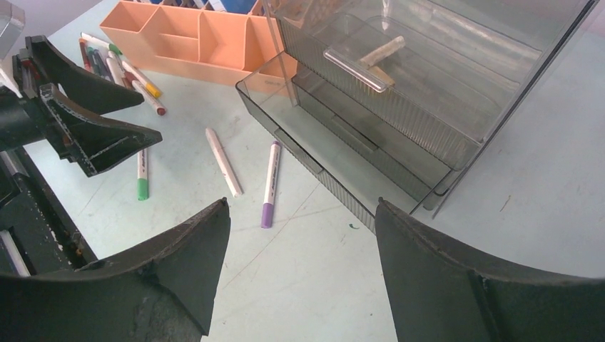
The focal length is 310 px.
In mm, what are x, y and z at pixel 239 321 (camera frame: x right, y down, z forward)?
(-74, 169, 342)

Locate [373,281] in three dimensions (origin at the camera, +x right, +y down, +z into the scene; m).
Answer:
(0.076, 0.123, 0.340)

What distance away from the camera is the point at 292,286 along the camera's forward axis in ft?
1.151

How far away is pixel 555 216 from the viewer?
0.343 m

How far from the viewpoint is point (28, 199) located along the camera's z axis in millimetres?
457

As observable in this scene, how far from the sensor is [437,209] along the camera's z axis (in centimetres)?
35.9

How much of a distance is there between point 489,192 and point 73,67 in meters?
0.510

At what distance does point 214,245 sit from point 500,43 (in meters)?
0.365

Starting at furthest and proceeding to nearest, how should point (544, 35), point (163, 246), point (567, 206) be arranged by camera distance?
point (567, 206) > point (544, 35) > point (163, 246)

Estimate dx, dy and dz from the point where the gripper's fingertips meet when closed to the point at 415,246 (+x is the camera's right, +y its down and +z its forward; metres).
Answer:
(0.036, 0.007, -0.055)

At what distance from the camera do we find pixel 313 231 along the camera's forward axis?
0.375 m

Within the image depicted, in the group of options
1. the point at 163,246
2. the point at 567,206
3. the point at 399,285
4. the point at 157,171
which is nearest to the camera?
the point at 163,246

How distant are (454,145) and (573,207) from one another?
22.3 centimetres

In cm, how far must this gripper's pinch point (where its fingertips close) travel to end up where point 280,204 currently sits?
25.1

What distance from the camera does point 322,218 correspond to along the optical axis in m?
0.381

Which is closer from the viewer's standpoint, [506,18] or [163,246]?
[163,246]

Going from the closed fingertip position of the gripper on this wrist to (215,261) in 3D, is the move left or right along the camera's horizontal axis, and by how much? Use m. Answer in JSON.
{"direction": "left", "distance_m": 0.034}

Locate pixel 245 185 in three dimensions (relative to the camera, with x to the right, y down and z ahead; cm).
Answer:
(-8.1, 2.0, 41.6)

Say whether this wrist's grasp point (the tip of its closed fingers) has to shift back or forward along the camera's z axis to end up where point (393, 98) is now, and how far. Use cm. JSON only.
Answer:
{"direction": "forward", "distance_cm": 11.2}

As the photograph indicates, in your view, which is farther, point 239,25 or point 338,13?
point 239,25

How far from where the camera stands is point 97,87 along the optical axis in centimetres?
37.4

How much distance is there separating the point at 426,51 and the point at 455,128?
0.196m

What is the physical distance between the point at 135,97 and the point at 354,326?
1.286 ft

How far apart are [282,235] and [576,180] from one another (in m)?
0.353

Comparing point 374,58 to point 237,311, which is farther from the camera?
point 237,311

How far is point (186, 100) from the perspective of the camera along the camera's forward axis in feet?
1.645

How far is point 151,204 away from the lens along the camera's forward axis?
0.425 meters
